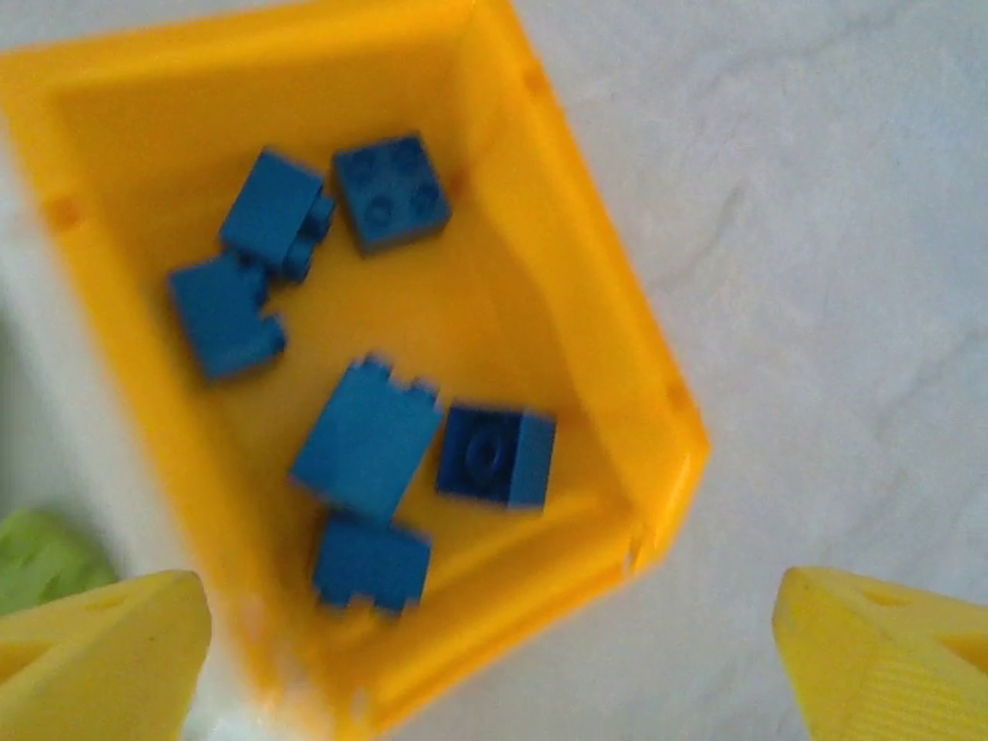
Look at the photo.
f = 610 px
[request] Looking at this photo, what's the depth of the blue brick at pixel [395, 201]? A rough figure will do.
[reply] 20 centimeters.
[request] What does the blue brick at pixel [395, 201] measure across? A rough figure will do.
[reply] 3 centimeters.
